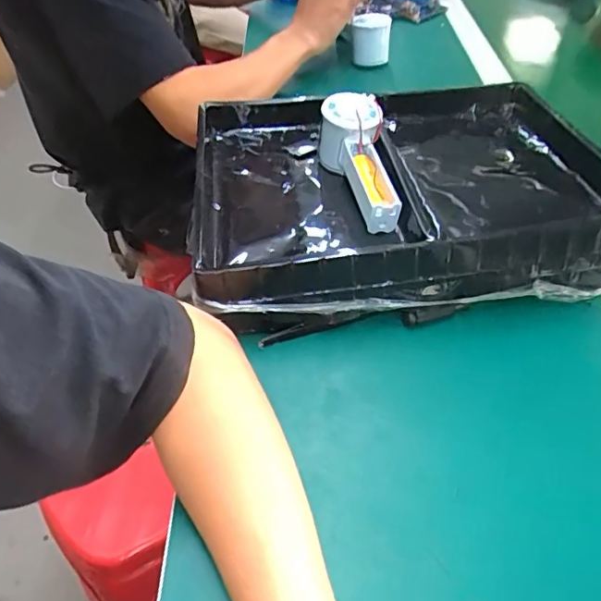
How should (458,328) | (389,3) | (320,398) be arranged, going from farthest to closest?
(389,3) > (458,328) > (320,398)

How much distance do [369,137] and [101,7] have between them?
1.154 feet

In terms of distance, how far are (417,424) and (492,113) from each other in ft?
1.355

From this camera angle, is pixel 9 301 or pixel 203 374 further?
pixel 203 374

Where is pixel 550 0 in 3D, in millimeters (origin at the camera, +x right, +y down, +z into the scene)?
(534, -640, 1129)

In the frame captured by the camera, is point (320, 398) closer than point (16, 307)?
No

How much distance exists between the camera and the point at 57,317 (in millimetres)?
267

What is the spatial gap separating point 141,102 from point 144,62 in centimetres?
5.0

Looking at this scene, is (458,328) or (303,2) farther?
(303,2)

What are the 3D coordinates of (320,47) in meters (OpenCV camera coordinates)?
(0.030, -0.374, 0.788)

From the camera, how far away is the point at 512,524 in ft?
1.112

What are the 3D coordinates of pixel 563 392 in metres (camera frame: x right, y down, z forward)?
(0.195, 0.068, 0.388)

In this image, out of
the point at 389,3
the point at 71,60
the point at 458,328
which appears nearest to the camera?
the point at 458,328

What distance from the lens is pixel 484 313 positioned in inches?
17.50

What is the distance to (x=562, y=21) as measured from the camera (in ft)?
3.955

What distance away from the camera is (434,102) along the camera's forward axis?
0.628 m

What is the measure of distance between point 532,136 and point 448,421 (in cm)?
35.5

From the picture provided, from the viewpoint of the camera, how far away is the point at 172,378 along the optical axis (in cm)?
31.1

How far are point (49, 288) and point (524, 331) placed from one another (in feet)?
1.145

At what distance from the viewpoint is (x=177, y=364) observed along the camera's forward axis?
0.313 m

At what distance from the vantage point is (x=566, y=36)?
118.2 cm

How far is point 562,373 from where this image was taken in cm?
39.8

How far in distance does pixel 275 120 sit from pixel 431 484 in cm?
43.4
